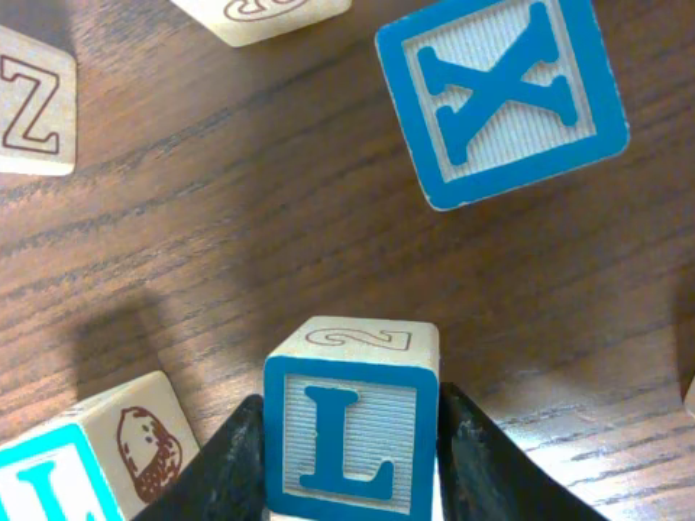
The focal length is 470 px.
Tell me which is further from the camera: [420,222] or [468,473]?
[420,222]

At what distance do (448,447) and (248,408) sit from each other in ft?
0.12

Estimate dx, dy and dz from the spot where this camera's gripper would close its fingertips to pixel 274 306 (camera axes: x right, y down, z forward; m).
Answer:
(-0.015, -0.024, 0.017)

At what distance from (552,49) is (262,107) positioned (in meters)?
0.06

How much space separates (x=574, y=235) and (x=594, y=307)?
0.052 ft

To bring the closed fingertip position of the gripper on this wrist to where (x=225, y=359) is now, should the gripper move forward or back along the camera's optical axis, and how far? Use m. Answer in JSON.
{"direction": "forward", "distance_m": 0.021}

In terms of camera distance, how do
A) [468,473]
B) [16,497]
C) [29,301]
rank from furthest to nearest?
[29,301] > [16,497] > [468,473]

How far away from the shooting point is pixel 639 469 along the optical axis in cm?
10.1

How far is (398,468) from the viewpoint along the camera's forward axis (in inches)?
3.10

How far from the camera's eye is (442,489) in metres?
0.09

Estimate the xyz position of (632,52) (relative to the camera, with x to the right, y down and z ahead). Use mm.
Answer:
(56, -41, 92)

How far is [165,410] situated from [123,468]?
0.063ft

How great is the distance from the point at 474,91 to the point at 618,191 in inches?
1.80

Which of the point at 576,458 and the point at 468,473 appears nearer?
the point at 468,473

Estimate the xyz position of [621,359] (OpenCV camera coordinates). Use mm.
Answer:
(58, 21, 99)

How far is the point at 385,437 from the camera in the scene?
79mm

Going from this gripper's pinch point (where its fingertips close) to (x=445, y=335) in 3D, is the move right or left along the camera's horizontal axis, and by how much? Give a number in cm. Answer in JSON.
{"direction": "right", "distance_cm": 2.4}

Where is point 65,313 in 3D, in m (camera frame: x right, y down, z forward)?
(-0.075, 0.014, 0.123)

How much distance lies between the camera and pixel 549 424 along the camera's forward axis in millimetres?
103

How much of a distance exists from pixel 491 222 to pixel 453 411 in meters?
0.04

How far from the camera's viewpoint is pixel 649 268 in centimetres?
9.6

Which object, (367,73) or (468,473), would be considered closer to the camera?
(468,473)

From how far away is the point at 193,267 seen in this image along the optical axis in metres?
0.12

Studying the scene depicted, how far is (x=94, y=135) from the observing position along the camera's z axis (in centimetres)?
11.6

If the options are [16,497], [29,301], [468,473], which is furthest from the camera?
[29,301]

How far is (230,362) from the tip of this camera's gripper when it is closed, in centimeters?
3.5

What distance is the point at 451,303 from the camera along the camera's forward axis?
0.10 meters
